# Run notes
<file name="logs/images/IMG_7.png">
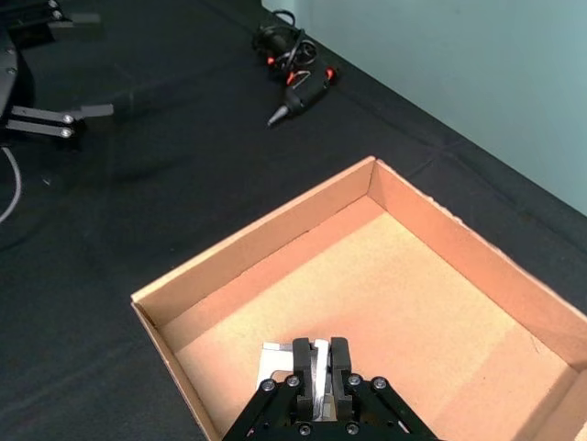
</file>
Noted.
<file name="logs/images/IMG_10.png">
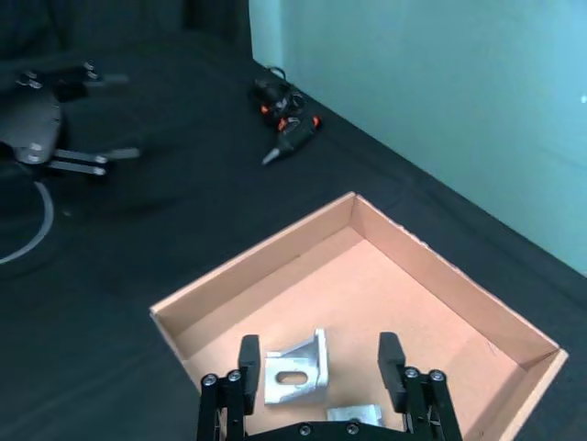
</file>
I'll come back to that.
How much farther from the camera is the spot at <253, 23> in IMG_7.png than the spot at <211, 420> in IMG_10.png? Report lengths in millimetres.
385
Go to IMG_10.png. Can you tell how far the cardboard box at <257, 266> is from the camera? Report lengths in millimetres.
297
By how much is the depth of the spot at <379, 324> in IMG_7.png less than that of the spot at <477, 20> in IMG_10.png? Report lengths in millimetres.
323
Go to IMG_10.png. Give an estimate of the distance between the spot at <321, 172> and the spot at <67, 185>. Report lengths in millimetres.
274
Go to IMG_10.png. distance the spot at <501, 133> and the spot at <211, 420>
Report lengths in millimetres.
656
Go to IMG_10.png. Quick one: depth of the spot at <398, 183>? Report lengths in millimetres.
412
